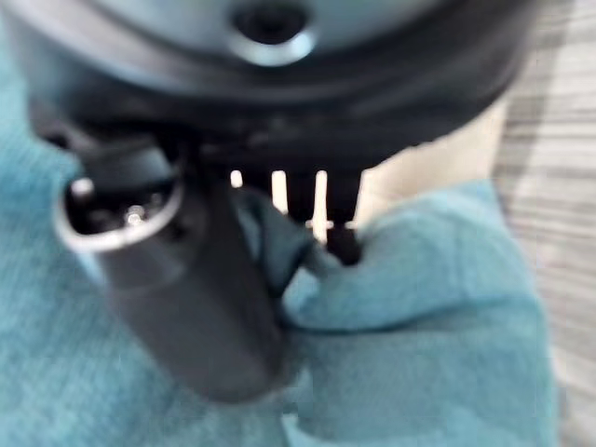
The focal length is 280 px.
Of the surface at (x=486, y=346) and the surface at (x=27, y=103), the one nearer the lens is the surface at (x=27, y=103).
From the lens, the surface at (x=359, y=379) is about 4 in away.
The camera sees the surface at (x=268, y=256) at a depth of 4 in.
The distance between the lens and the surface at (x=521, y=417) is 4 in.
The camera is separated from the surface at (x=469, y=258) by 4 in.
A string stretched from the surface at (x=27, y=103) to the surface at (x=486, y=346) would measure 6 in.
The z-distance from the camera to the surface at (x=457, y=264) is 4 in.
